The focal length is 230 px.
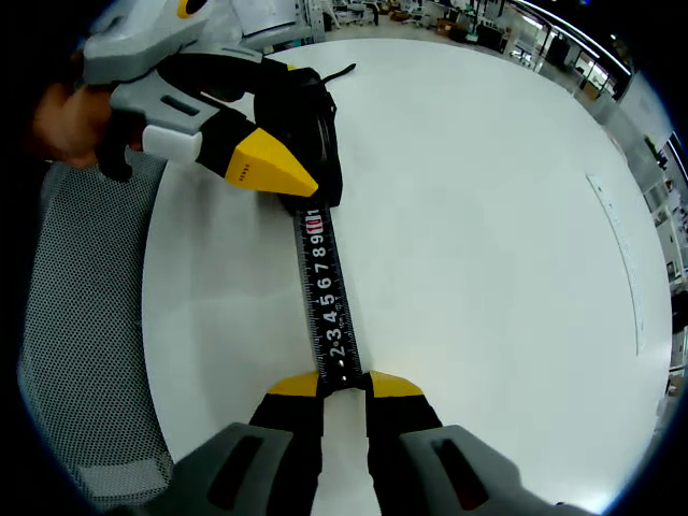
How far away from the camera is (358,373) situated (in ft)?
0.36

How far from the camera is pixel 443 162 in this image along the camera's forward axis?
0.17m

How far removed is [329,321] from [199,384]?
11.1 cm

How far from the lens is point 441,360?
0.12 m

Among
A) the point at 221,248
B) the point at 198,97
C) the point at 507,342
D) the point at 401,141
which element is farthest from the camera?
the point at 401,141

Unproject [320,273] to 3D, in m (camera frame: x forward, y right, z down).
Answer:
(0.129, -0.015, 0.004)

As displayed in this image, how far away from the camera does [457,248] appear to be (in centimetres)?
14.6

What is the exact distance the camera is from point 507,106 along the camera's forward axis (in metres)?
0.21

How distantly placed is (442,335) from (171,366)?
19.9cm

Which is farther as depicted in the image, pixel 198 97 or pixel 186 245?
pixel 186 245

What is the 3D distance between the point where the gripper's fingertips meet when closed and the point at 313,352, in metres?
0.03

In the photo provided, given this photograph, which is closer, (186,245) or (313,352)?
(313,352)

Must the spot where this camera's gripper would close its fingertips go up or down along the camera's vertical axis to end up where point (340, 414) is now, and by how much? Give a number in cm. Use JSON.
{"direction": "down", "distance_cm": 2.7}

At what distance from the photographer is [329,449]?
0.11m

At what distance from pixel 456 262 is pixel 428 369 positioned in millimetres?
72

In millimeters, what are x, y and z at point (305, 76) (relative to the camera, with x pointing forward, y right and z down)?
(93, -23, -105)

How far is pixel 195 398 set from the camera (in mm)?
118

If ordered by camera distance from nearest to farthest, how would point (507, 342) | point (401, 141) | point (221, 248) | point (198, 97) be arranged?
point (198, 97), point (507, 342), point (221, 248), point (401, 141)

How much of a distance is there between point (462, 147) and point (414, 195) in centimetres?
8.7

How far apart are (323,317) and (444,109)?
254 millimetres

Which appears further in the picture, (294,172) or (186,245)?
(186,245)

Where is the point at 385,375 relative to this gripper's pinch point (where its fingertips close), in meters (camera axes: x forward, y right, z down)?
(-0.025, 0.014, -0.009)

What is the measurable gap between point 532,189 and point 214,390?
0.32 metres

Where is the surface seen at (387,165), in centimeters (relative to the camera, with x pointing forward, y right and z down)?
(17.0, 3.2, -8.2)

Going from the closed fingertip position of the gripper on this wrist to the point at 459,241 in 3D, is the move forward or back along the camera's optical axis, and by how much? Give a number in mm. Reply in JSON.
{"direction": "forward", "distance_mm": 22}

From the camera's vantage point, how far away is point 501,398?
11.1 cm

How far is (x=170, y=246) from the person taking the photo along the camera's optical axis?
0.16m
